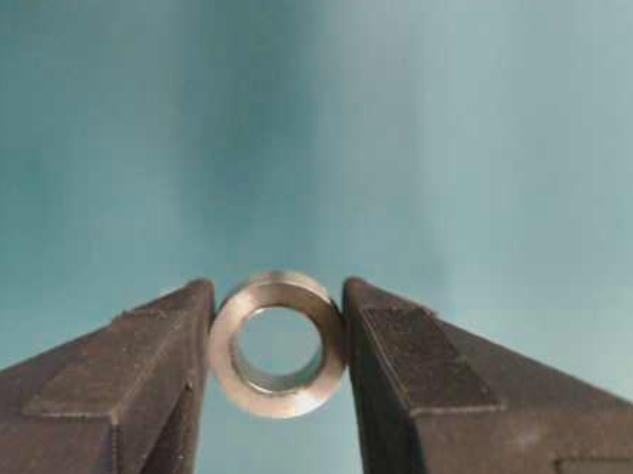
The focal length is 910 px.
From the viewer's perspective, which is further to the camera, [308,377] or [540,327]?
[540,327]

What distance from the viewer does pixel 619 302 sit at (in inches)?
7.81

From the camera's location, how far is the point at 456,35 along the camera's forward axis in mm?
196

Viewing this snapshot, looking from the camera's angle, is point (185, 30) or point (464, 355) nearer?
point (464, 355)

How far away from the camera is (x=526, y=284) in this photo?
0.647ft

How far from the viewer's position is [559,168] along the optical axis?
0.649 feet

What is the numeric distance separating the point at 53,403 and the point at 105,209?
10.9 cm

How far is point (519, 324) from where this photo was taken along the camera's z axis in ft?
0.647

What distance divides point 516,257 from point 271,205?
0.177 feet

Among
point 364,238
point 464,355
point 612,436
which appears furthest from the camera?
point 364,238

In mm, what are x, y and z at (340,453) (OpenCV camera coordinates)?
(5, 47, 195)

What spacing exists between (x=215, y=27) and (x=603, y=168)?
89 millimetres

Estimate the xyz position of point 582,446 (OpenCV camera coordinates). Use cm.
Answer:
(2.3, 1.8, 7.8)

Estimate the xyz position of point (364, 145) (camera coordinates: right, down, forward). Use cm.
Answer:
(1.0, -2.0, 19.5)

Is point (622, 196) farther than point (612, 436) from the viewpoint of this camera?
Yes

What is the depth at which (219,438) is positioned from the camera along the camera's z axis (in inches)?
7.61

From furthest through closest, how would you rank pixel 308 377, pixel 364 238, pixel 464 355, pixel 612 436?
pixel 364 238 > pixel 308 377 > pixel 464 355 > pixel 612 436

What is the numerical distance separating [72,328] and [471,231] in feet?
0.287

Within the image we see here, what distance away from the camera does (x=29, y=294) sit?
19.0 centimetres

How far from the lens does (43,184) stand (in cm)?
19.1

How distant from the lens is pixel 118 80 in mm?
191

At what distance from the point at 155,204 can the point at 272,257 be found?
27mm
